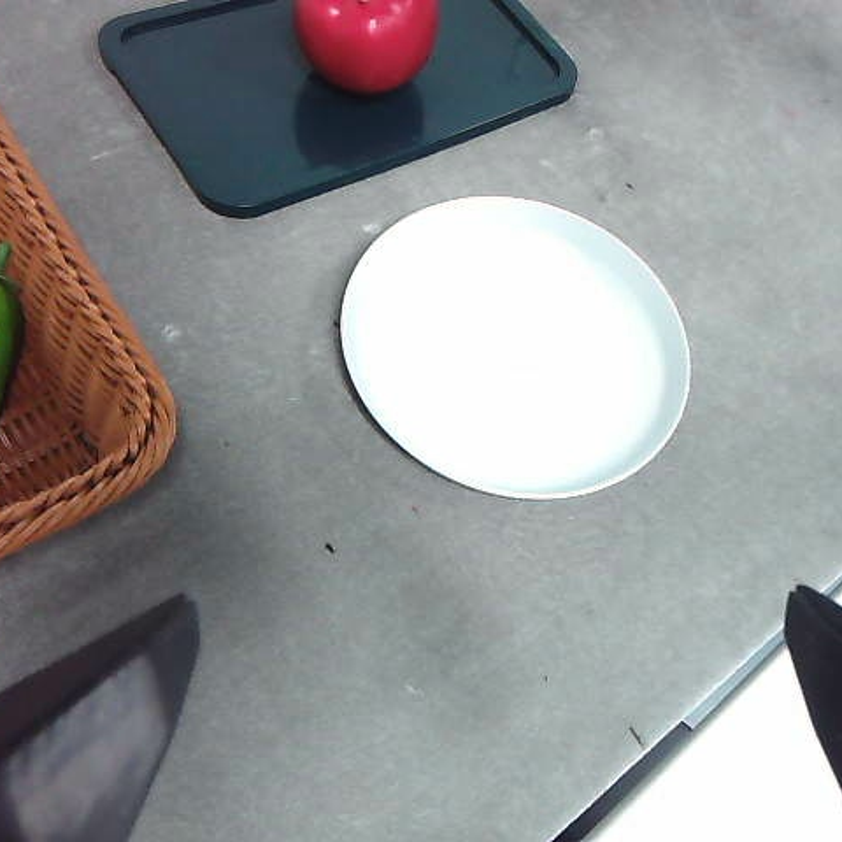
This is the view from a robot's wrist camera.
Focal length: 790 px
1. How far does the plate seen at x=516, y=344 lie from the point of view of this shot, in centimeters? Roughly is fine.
Approximately 43cm.
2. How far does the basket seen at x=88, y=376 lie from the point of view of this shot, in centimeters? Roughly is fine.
Approximately 33cm.
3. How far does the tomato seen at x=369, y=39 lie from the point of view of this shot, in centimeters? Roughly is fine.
Approximately 45cm.
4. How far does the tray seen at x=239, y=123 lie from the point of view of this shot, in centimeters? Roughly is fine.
Approximately 46cm.
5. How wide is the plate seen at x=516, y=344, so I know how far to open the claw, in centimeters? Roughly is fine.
The plate seen at x=516, y=344: about 19cm.
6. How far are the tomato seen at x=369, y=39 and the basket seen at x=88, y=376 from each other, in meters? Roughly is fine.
About 0.25m apart.
